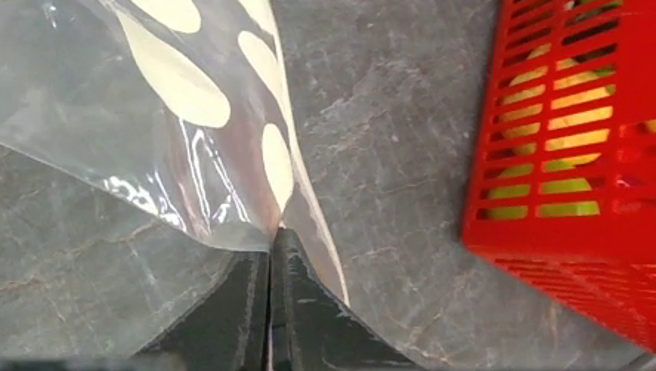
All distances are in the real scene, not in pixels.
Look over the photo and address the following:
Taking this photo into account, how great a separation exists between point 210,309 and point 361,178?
0.30 meters

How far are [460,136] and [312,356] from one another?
1.297ft

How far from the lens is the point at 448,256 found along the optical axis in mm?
435

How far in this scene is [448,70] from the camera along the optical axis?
0.46 meters

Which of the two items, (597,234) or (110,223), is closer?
(110,223)

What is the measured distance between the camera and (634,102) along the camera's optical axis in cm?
35.7

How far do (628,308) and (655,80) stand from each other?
0.519 ft

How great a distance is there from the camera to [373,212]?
397mm

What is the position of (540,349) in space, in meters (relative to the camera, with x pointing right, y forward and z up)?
(0.155, 0.488, -0.121)

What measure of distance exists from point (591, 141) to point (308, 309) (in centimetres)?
33.1

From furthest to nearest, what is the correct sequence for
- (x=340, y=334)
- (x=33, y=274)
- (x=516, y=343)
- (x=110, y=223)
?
(x=516, y=343) → (x=110, y=223) → (x=33, y=274) → (x=340, y=334)

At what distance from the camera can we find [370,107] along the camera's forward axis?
406mm

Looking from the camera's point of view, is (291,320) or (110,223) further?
(110,223)

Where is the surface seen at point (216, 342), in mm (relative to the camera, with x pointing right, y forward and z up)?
(-15, 84, -21)

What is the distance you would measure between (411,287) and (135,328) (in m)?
0.18

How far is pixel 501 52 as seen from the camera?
0.47 m

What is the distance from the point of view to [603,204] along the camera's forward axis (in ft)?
1.15

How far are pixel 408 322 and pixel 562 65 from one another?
0.19 metres

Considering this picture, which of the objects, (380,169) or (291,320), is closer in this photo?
(291,320)

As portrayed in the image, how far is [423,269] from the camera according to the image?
1.373 feet

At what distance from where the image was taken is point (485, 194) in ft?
1.43

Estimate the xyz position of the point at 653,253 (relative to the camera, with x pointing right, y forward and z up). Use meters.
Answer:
(0.156, 0.320, -0.032)

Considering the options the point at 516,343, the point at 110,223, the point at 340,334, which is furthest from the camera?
the point at 516,343
